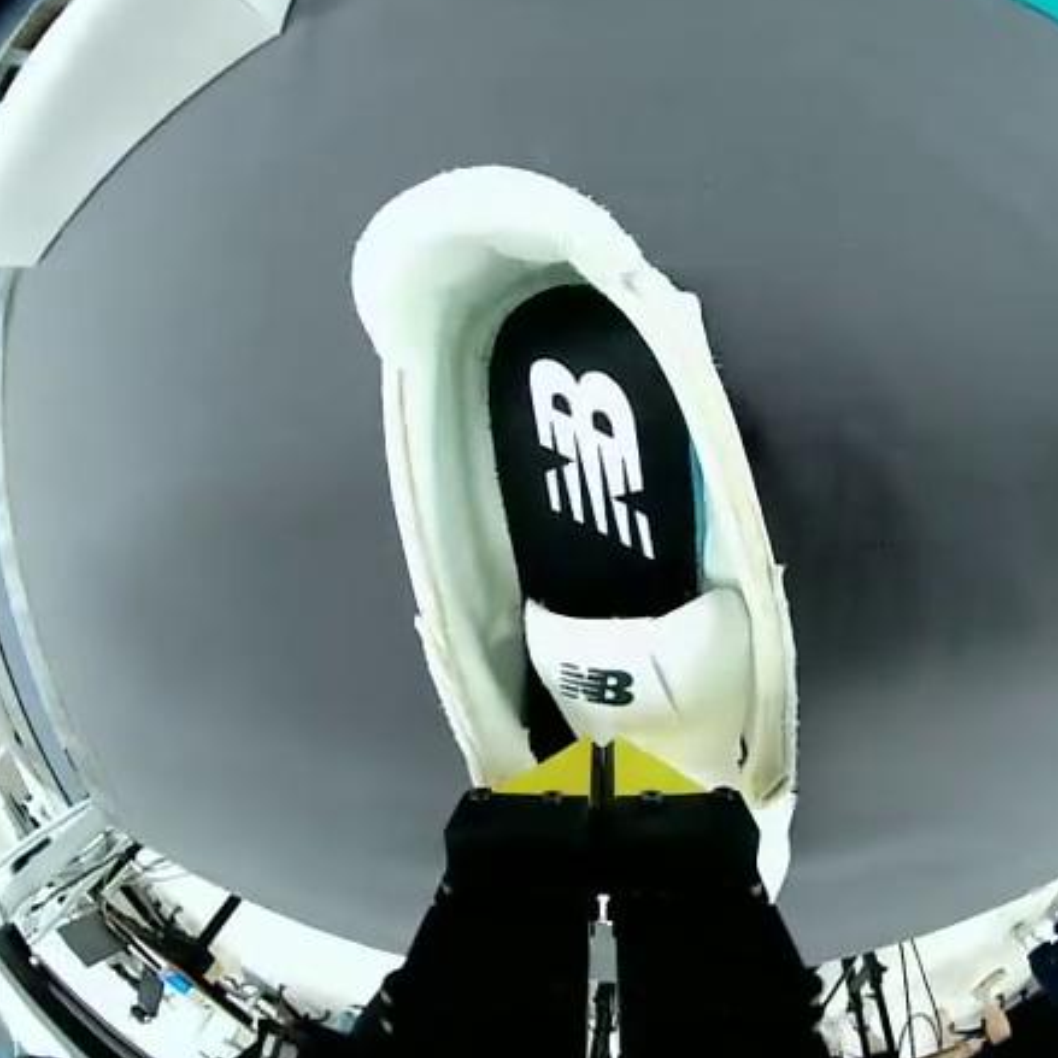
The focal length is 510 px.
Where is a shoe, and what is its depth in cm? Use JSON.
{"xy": [598, 577], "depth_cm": 15.1}
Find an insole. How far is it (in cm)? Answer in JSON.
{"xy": [594, 449], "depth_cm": 13.5}
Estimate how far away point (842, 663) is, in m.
0.194
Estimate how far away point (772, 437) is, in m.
0.175
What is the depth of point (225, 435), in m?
0.195
